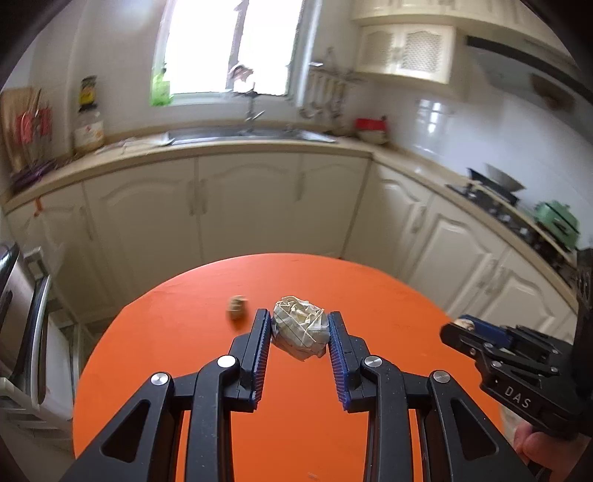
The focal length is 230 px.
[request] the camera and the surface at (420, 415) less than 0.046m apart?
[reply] No
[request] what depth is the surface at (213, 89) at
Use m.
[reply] 0.998m
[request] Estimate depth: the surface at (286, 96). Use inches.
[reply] 48.1in
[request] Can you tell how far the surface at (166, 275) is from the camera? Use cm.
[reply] 87.4cm
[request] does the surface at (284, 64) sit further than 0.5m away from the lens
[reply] Yes
